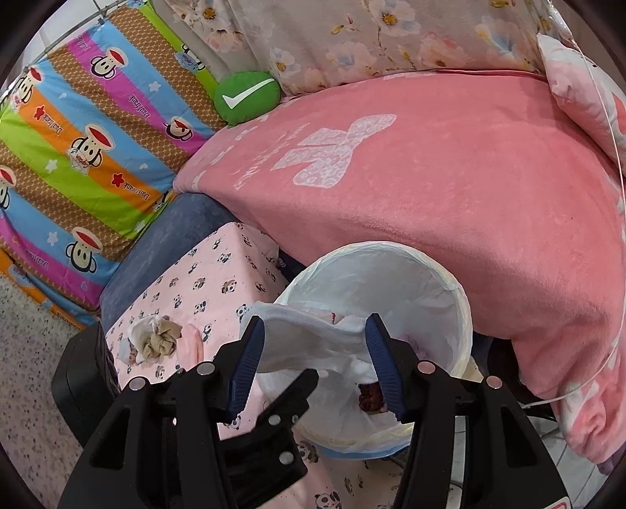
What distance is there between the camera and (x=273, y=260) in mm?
613

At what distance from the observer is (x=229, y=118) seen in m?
1.046

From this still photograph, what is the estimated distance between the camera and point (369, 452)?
7.63 inches

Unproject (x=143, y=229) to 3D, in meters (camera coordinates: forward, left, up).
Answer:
(0.951, 0.820, 0.167)

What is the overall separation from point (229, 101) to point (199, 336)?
1.143m

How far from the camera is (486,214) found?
227 mm

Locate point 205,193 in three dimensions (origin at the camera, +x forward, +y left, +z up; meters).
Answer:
(0.788, 0.393, 0.253)

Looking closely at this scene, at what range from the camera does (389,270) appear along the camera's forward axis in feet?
1.068

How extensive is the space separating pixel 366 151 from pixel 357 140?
5.7 centimetres

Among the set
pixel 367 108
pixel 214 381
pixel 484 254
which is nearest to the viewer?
pixel 214 381

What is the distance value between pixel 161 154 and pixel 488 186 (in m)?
1.216

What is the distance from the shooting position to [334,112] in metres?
0.590

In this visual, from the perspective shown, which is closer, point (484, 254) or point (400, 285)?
point (484, 254)

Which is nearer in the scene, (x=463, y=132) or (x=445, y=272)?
(x=445, y=272)

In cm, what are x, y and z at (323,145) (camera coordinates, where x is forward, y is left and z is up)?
(48.2, -2.0, 25.6)

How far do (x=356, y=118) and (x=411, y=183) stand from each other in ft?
1.020

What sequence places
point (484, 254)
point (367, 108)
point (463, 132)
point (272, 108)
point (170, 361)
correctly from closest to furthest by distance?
point (484, 254) < point (463, 132) < point (170, 361) < point (367, 108) < point (272, 108)

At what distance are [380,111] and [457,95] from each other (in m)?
0.202

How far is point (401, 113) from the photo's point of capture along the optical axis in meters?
0.434

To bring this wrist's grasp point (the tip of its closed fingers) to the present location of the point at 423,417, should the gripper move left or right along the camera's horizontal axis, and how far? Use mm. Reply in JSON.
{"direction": "right", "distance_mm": 31}

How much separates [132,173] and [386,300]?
1.128 m

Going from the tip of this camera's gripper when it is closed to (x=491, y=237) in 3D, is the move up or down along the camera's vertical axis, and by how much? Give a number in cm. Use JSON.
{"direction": "up", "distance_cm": 6.6}

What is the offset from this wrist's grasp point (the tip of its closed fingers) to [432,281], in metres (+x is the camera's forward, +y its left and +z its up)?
(0.137, -0.140, 0.015)

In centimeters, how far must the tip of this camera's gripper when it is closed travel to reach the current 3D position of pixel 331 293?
23.6

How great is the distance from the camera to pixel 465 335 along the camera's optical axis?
7.54 inches

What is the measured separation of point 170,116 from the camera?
2.773 ft

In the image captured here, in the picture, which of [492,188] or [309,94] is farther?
[309,94]
